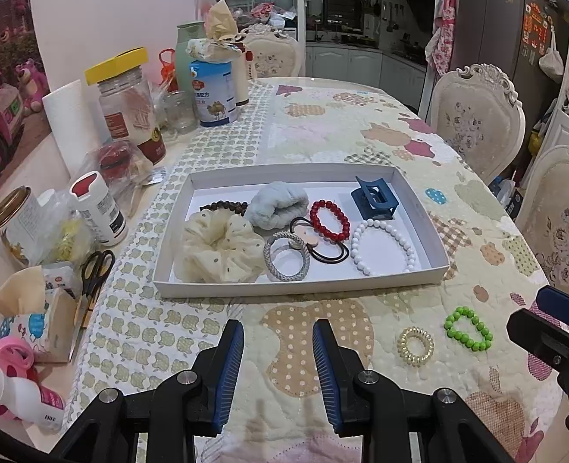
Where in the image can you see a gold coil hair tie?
(416, 346)

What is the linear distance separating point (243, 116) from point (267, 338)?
0.569m

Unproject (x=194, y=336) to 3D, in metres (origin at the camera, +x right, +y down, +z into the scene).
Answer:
(-0.092, 0.106, 0.245)

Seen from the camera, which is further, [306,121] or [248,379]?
[306,121]

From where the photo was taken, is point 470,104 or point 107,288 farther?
point 470,104

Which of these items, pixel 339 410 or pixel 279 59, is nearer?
pixel 339 410

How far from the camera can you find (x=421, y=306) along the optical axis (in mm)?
262

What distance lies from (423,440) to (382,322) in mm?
207

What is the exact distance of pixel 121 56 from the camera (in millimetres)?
316

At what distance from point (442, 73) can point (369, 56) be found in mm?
1600

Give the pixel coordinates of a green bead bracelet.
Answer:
(467, 329)

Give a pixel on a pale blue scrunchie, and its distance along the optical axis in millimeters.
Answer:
(277, 205), 317 millimeters

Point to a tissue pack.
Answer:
[33, 310]

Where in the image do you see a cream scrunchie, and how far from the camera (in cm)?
[219,246], 30.1 cm

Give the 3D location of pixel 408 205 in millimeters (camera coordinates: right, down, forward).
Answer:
(184, -42, 364)

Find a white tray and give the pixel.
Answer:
(430, 267)

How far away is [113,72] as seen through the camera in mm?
327

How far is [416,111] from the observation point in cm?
213.3

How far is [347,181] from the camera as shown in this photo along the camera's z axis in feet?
1.374

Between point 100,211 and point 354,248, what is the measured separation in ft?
1.114

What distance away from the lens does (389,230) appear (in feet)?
1.097

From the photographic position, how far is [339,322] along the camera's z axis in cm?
25.4

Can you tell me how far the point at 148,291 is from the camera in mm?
281
